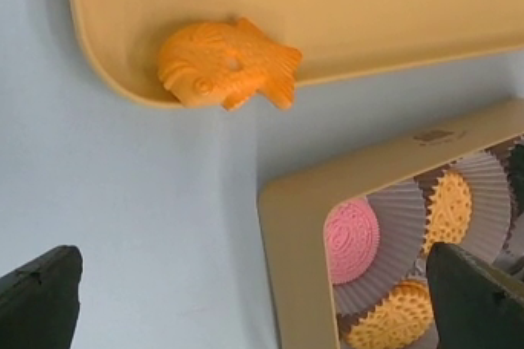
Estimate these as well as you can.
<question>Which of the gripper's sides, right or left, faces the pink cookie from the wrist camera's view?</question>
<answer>right</answer>
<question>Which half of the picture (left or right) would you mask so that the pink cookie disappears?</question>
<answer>right</answer>
